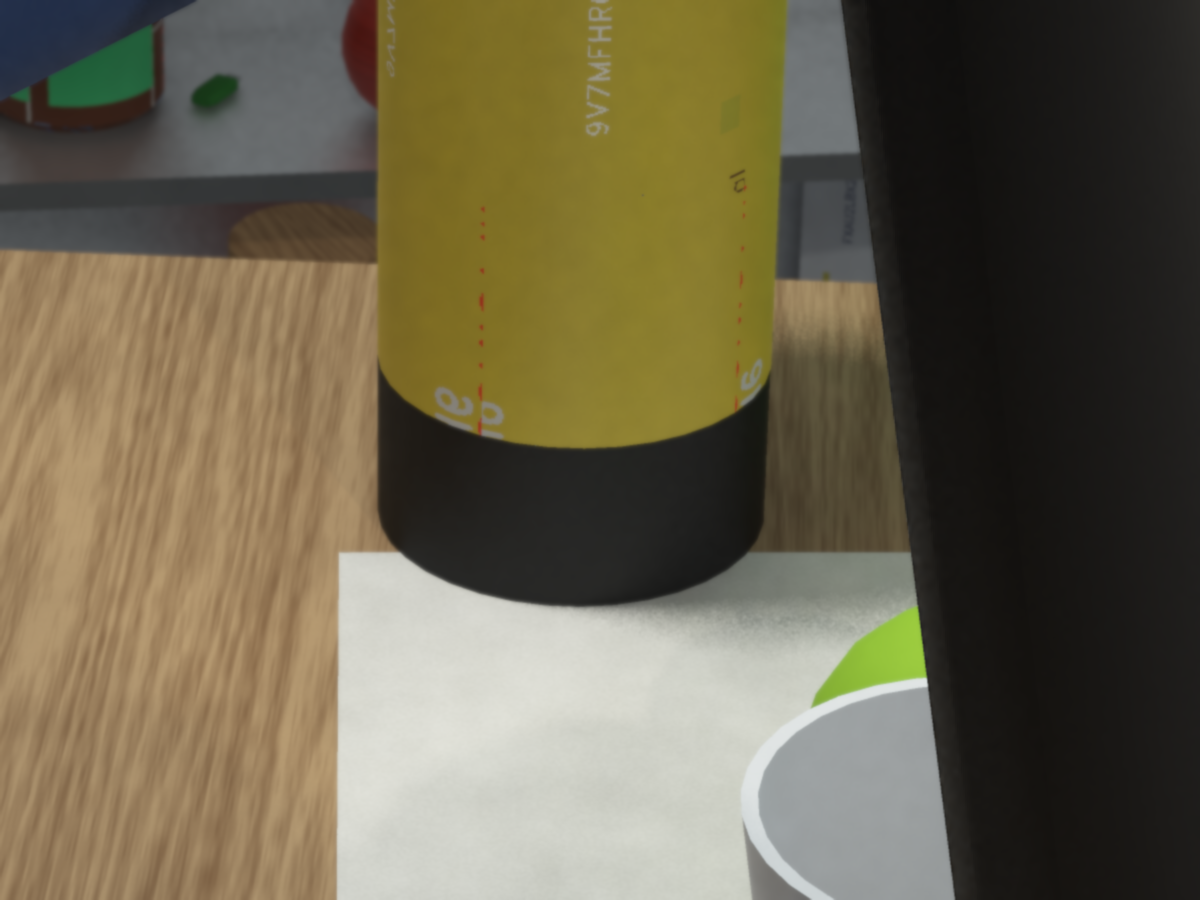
Tell me: the spot at pixel x=792, y=41 or the spot at pixel x=923, y=833, which is nearer the camera?
The spot at pixel x=923, y=833.
Range to the spot at pixel x=715, y=129?
108.7 cm.
Identify whichever of the spot at pixel x=1137, y=436 and the spot at pixel x=606, y=747 lies farther from the camera.
The spot at pixel x=606, y=747.
Measured from the camera, is the spot at pixel x=927, y=574 farther than the spot at pixel x=939, y=794? Reply YES or NO.
NO.
Give an estimate of the distance between the spot at pixel x=927, y=574 and the spot at pixel x=606, y=747.
42.8 cm.
